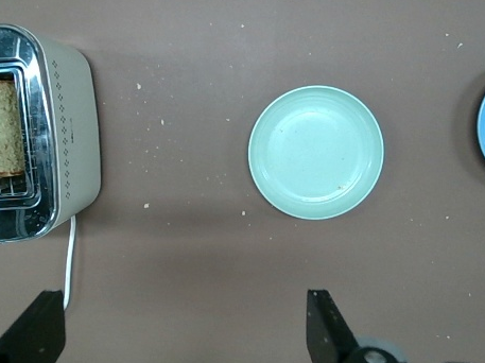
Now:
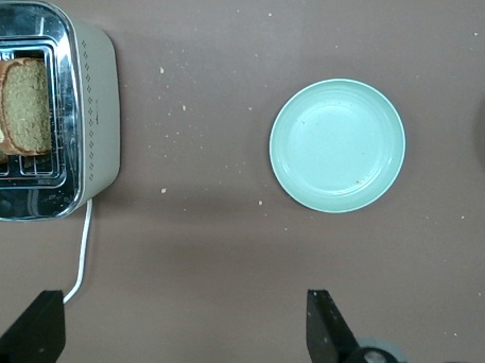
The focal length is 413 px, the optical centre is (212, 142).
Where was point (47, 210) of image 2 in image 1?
[23, 231]
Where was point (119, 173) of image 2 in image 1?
[101, 190]
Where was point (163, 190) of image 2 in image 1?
[146, 205]
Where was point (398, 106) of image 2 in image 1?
[375, 110]
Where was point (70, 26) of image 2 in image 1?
[39, 47]
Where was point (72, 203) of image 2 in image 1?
[49, 222]
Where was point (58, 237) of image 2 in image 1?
[42, 257]
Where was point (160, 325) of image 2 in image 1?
[150, 342]
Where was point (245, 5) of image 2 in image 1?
[218, 18]
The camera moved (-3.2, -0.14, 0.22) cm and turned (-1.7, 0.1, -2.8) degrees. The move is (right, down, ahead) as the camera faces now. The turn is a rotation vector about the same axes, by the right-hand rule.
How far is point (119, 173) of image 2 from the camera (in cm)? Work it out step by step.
Same point in image 1: (101, 190)
Lens distortion: small
Without the rotation = (101, 190) rotated by (1.7, -0.1, 2.8) degrees = (99, 172)
Disparity in x = 99 − 119 = -20 px
Pixels from centre = 99 − 212 = -113 px
Depth = (focal length × move right − pixels from centre × move ahead) / disparity = (413 × (-3.2) − (-113) × 0.22) / (-20) = (-1321.6 − (-24.86)) / (-20) = -1296.74 / (-20) = 64.8 cm
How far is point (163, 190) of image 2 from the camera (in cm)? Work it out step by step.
Same point in image 1: (146, 205)
Lens distortion: small
Without the rotation = (146, 205) rotated by (1.7, -0.1, 2.8) degrees = (143, 189)
Disparity in x = 143 − 163 = -20 px
Pixels from centre = 143 − 212 = -69 px
Depth = (focal length × move right − pixels from centre × move ahead) / disparity = (413 × (-3.2) − (-69) × 0.22) / (-20) = (-1321.6 − (-15.18)) / (-20) = -1306.42 / (-20) = 65.3 cm
